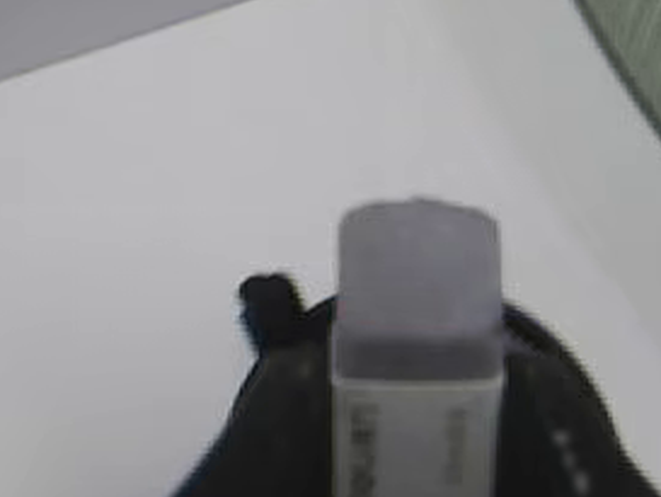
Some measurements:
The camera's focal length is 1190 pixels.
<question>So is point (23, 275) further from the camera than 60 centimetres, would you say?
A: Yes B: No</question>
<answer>B</answer>
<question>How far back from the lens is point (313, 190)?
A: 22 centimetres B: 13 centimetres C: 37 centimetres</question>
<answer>C</answer>
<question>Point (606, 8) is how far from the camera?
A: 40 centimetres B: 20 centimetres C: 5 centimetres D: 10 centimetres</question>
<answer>A</answer>
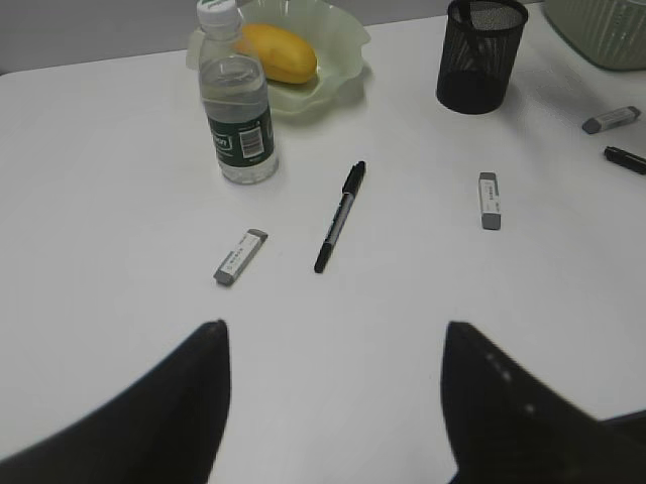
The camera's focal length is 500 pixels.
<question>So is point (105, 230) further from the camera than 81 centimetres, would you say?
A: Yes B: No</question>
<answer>B</answer>
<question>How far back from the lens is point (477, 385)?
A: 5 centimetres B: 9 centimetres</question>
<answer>B</answer>
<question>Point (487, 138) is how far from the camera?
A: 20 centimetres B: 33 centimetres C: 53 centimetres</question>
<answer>C</answer>
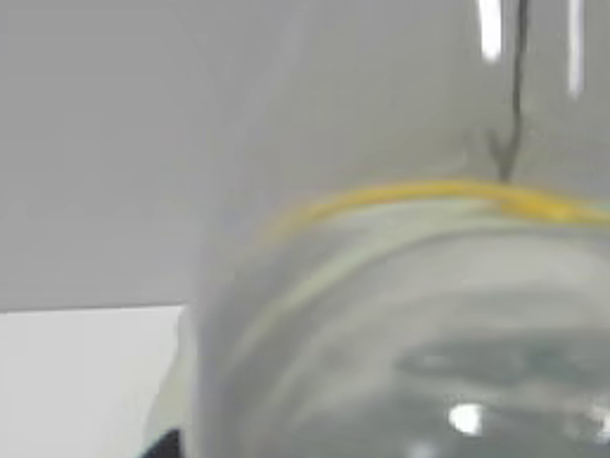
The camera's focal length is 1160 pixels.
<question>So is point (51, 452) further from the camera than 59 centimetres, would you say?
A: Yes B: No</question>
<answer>B</answer>
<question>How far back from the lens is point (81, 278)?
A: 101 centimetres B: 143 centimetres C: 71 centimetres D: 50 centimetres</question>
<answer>D</answer>
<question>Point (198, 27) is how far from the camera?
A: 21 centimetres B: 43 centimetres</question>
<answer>B</answer>
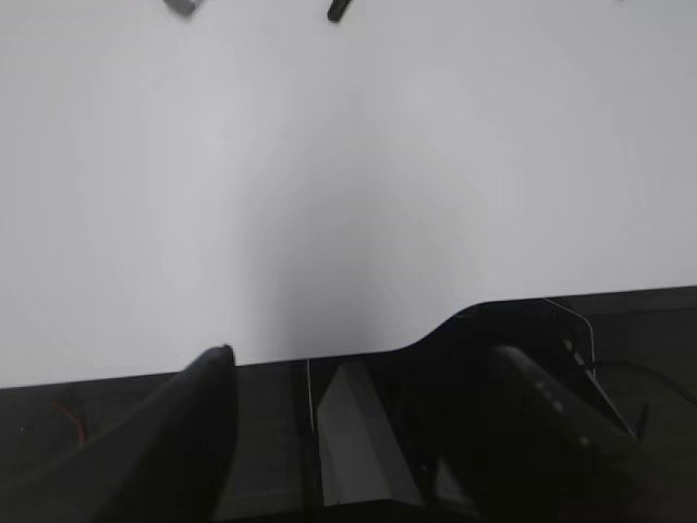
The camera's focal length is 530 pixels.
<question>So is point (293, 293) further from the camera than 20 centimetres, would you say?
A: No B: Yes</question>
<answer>B</answer>
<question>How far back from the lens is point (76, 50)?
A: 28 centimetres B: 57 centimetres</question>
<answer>A</answer>
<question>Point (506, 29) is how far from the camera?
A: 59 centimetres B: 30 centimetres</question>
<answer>B</answer>
